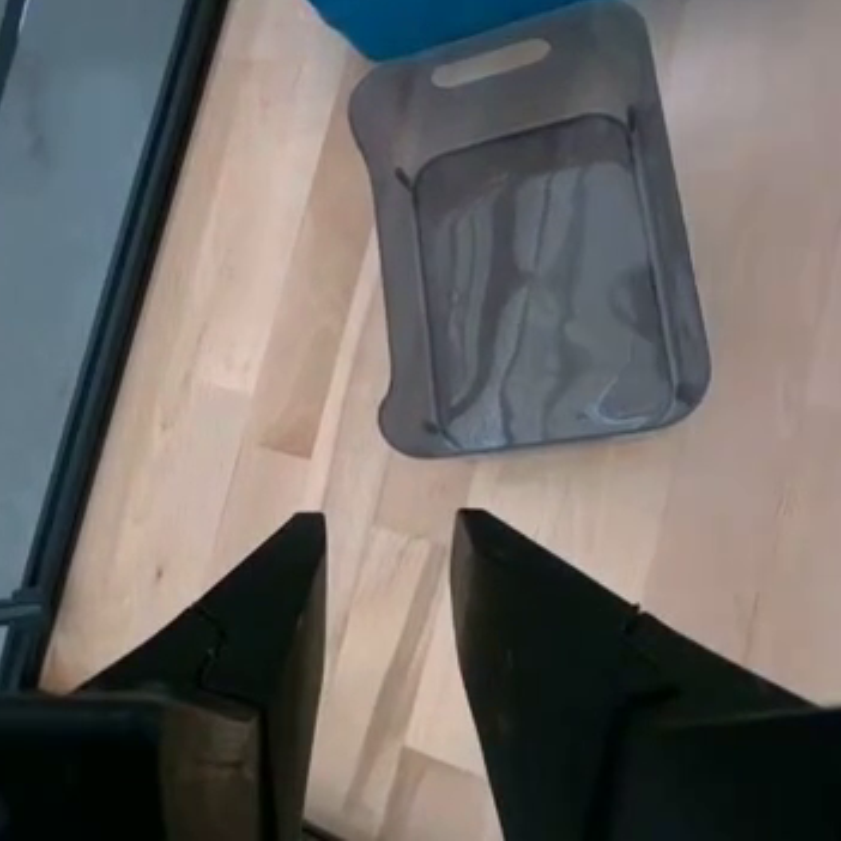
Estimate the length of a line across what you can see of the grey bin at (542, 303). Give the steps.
Real size: about 20.7 cm
Opposite edges: (493, 31), (551, 442)
Size in the image = sqrt((551 - 493)^2 + (442 - 31)^2) = 415 px
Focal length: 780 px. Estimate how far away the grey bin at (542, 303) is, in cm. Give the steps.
Depth = focal length * real size / size in the image = 780 * 20.7 / 415 = 38.9 cm
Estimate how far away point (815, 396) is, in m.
0.357
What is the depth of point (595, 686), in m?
0.063
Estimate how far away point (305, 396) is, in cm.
46.3
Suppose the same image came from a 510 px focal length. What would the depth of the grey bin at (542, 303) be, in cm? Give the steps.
Depth = focal length * real size / size in the image = 510 * 20.7 / 415 = 25.4 cm
